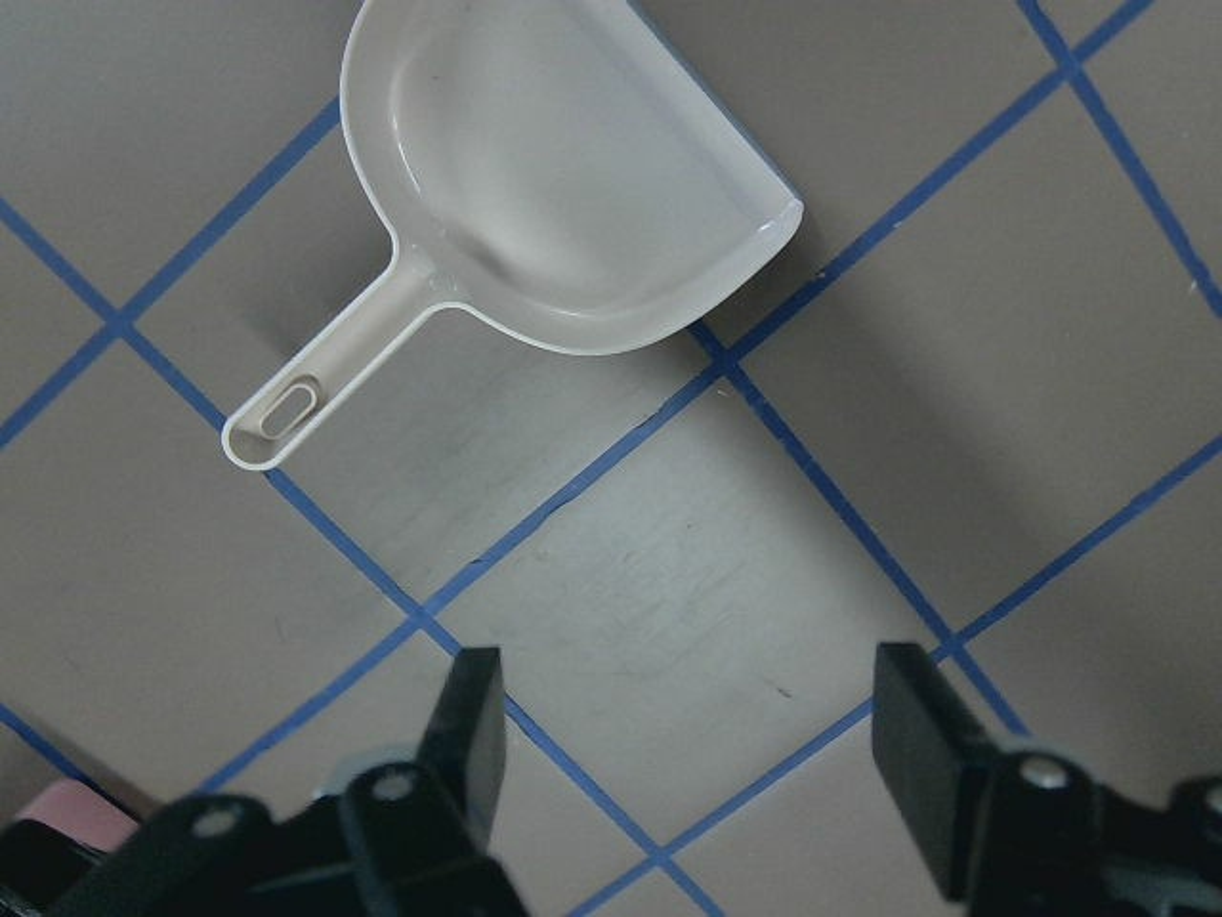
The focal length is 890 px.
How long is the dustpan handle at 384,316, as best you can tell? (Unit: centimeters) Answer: 12.9 centimeters
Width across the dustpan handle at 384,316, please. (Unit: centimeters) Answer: 2.9 centimeters
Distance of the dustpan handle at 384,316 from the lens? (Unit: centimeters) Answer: 42.7 centimeters
